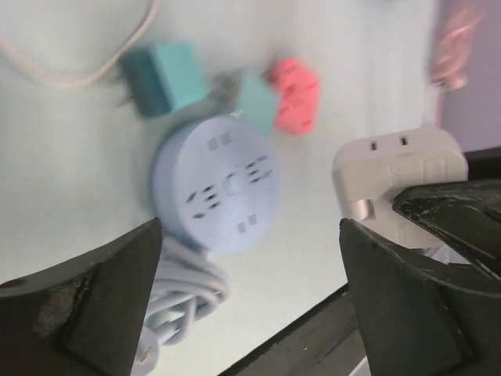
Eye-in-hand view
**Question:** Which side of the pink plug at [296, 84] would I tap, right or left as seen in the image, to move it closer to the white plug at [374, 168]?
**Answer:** left

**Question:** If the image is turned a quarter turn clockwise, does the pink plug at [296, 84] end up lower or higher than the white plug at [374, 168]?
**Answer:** higher

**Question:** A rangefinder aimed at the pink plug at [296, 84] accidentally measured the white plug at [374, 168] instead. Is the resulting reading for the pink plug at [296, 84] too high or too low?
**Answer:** too low

